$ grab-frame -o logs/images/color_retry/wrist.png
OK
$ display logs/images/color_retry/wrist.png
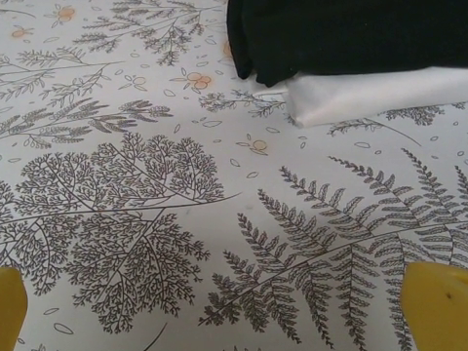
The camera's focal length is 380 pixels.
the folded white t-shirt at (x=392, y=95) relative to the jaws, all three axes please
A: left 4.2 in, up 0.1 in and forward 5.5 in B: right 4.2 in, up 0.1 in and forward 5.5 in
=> B
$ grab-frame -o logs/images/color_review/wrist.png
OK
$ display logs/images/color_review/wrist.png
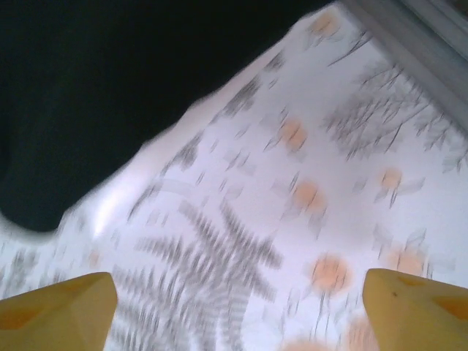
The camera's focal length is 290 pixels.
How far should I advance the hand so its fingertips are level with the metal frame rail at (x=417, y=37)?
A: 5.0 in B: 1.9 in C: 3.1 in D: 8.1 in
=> C
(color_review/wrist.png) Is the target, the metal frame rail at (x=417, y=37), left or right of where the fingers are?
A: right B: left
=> A
